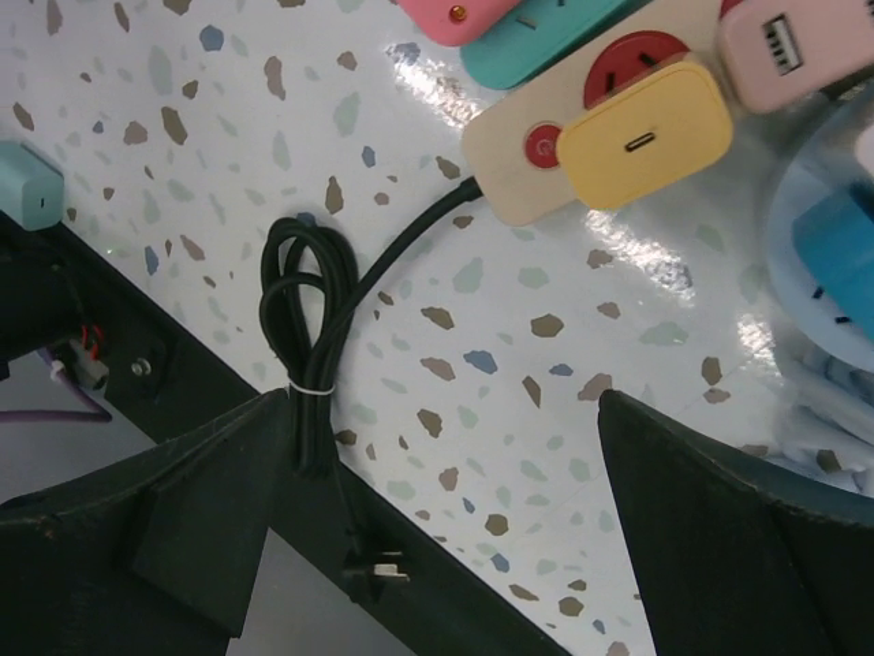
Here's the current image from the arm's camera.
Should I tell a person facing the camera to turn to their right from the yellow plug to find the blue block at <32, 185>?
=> yes
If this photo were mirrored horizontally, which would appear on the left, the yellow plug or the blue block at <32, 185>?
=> the yellow plug
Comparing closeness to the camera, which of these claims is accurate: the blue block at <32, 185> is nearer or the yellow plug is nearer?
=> the yellow plug is nearer
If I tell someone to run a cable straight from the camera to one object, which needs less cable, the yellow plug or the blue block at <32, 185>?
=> the yellow plug
